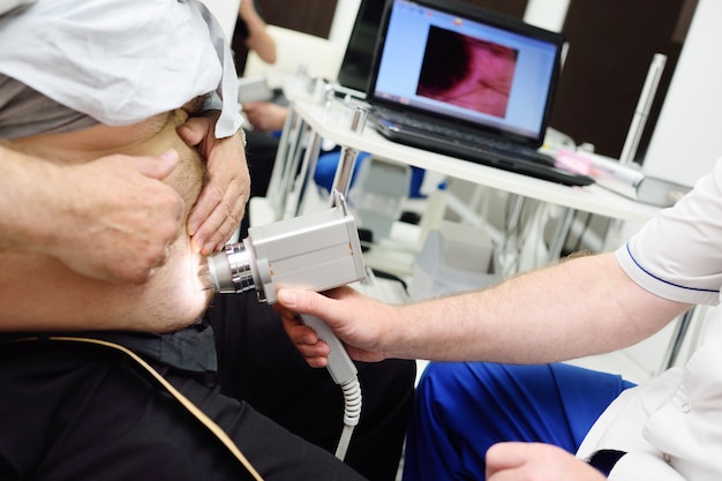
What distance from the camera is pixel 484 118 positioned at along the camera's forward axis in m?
1.71

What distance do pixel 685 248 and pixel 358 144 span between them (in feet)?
2.08

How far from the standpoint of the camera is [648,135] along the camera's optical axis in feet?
7.98

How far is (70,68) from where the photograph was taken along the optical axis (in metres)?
0.64

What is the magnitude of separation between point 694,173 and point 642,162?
13.3 inches

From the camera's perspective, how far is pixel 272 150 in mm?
2570

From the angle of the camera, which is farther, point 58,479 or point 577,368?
point 577,368

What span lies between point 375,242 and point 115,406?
195 centimetres

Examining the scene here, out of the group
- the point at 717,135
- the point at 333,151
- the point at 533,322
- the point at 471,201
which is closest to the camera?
the point at 533,322

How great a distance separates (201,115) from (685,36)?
6.92ft

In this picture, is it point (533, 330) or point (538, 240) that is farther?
point (538, 240)

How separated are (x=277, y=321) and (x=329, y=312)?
0.23m

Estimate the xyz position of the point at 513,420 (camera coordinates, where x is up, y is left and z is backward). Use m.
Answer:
(-0.25, -0.22, -0.88)

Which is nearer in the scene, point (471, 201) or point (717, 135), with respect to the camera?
point (717, 135)

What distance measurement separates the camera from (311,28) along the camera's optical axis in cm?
456

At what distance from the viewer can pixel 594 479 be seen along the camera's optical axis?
65cm

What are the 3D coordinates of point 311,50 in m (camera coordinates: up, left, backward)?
(1.02, 0.26, -3.33)

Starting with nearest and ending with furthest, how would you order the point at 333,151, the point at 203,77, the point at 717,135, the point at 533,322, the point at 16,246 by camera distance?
the point at 16,246 < the point at 203,77 < the point at 533,322 < the point at 717,135 < the point at 333,151

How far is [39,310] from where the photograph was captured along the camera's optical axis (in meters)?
0.65

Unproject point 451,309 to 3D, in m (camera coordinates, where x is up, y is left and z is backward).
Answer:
(-0.10, -0.13, -0.90)

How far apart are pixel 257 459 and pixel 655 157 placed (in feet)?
6.75

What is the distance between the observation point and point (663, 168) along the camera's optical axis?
2219 mm

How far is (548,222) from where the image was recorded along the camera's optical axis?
3.41 meters
